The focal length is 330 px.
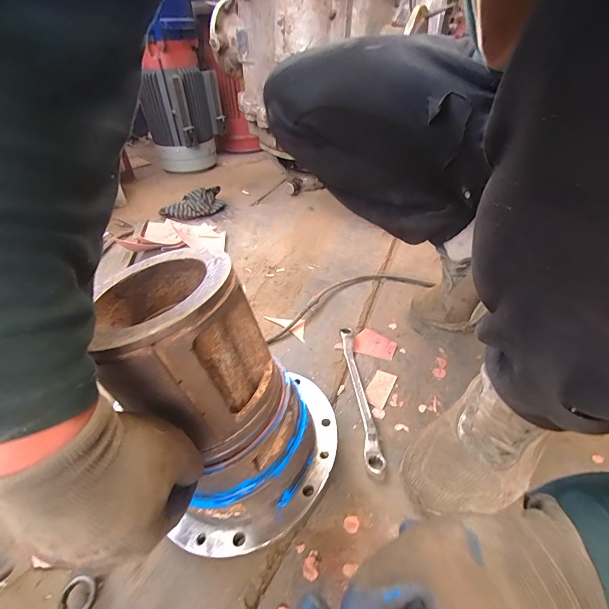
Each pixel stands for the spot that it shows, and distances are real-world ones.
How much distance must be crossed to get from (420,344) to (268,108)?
48.9cm

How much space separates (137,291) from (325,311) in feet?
1.33

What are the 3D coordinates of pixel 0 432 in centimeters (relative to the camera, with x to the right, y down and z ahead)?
(-14.6, 6.1, 15.8)

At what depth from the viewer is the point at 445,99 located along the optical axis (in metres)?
0.38

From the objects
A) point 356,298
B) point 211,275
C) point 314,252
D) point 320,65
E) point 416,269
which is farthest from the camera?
point 314,252

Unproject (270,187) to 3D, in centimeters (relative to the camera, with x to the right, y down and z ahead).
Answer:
(-12.6, -43.5, 122.7)

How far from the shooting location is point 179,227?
92.7 cm

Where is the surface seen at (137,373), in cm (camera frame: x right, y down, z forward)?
(-12.5, 5.2, 24.6)

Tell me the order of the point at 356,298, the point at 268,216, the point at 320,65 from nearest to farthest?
the point at 320,65 → the point at 356,298 → the point at 268,216

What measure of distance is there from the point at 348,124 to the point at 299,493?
522mm

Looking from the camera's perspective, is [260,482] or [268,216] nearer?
[260,482]

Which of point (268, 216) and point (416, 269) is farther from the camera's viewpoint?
point (268, 216)

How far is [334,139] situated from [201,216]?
2.065ft

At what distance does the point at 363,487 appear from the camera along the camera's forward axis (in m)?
0.42

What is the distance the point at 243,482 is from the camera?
13.24 inches

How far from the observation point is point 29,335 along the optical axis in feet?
0.54

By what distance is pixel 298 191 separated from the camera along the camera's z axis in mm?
1186

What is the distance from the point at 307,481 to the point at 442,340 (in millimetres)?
371

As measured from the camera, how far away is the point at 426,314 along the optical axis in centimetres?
63.4

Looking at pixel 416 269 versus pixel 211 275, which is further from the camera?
pixel 416 269

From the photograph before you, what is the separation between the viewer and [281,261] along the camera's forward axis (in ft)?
2.74

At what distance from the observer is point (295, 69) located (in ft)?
1.69

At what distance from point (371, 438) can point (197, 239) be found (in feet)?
2.36
